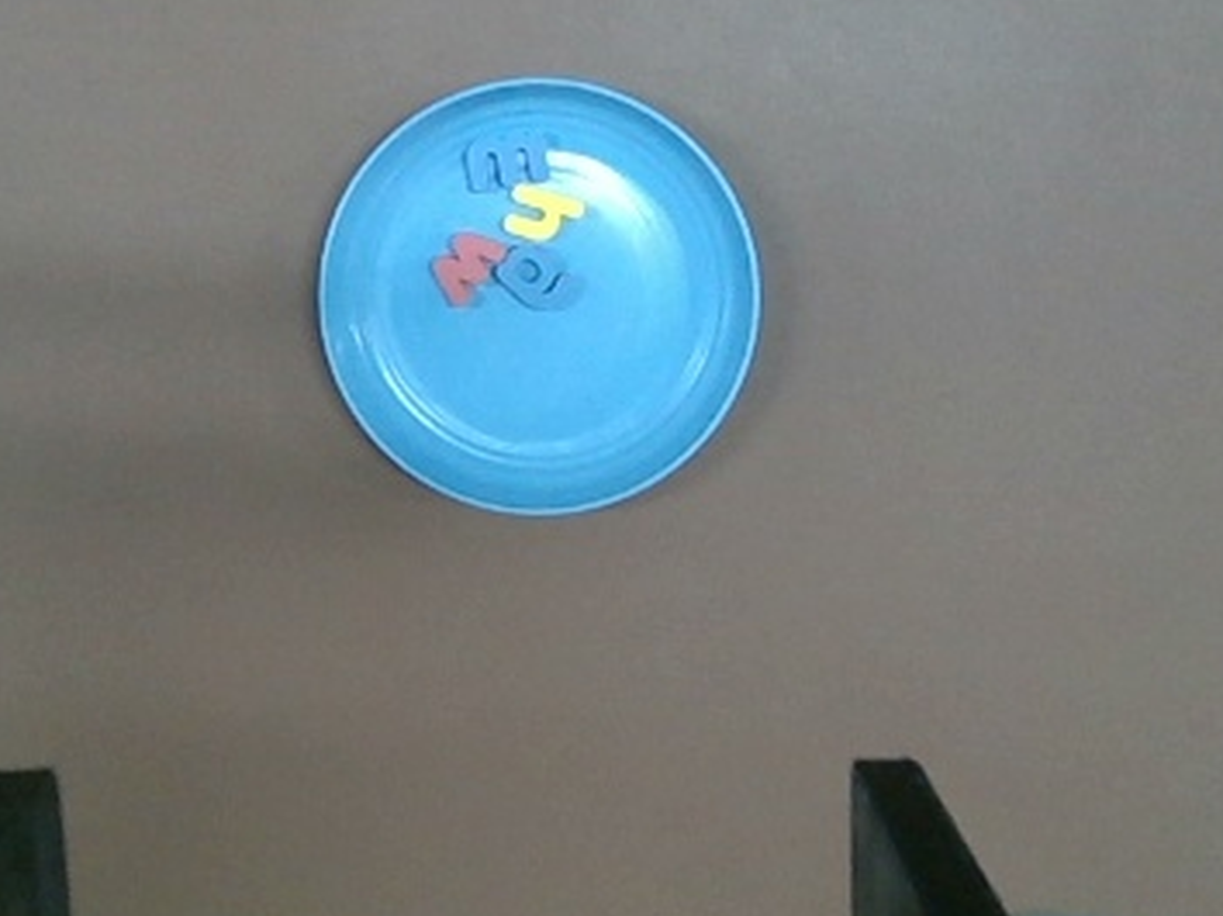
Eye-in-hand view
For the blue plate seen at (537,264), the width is 0.196 m.
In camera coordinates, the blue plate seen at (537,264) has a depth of 0.615 m.
